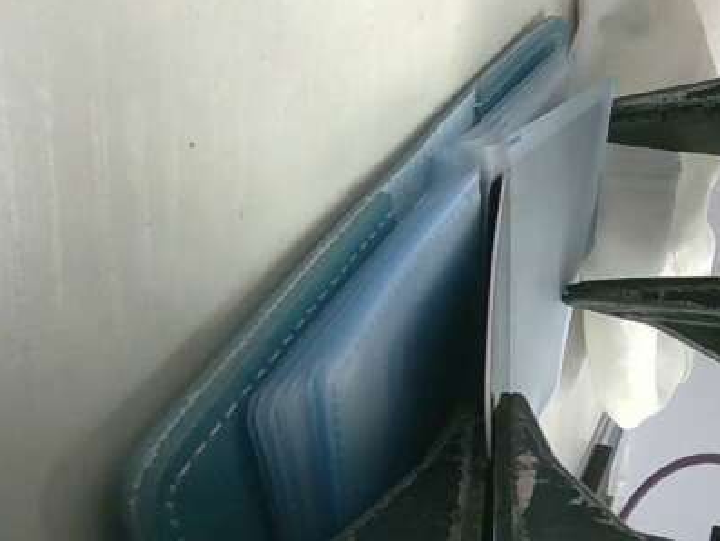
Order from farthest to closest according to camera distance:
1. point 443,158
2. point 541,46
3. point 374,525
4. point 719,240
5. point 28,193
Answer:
point 719,240 > point 541,46 > point 443,158 > point 374,525 > point 28,193

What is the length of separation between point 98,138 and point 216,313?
25 millimetres

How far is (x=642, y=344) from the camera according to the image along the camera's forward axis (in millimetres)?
249

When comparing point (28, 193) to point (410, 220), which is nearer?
point (28, 193)

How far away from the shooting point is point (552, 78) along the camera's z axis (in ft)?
0.57

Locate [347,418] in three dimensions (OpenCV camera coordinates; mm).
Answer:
(-1, 18, 96)

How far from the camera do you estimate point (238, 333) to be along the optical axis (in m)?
0.09

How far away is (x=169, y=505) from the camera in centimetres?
7.8

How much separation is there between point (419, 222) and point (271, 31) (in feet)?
0.12

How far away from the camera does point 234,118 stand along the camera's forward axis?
8.6cm

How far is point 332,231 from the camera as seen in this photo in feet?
0.35

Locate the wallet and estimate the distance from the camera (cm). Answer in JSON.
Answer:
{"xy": [347, 383], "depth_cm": 9.5}

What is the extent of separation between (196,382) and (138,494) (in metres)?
0.01

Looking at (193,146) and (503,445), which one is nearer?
(193,146)

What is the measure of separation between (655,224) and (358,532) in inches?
6.59

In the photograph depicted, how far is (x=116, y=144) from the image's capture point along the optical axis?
72mm

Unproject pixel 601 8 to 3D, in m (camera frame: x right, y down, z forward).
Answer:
(0.067, -0.072, 0.211)

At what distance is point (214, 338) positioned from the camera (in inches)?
3.51

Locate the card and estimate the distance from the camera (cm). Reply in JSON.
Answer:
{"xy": [496, 295], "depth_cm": 14.1}
